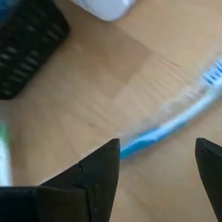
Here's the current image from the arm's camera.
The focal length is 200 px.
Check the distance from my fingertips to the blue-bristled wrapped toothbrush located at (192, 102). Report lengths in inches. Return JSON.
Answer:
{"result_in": 1.5}
